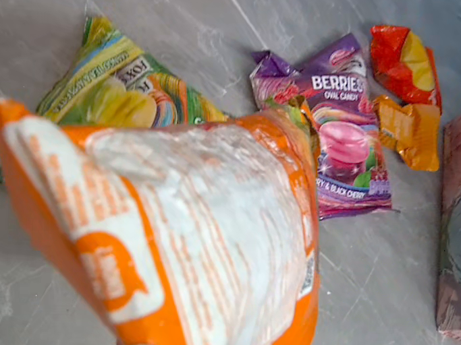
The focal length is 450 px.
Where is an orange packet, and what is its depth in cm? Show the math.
Pixel: (410, 125)
Endpoints: (406, 164), (408, 105)
Apparent size = √((408 − 406)² + (164 − 105)²) = 59 px
Actual size ≈ 5.8 cm
Depth = focal length × actual size ÷ apparent size = 450 × 5.8 ÷ 59 = 44.2 cm
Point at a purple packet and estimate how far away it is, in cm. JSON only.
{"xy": [329, 80], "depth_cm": 37.2}
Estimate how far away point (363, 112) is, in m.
0.385
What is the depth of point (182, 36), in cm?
37.7
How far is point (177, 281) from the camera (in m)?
0.077
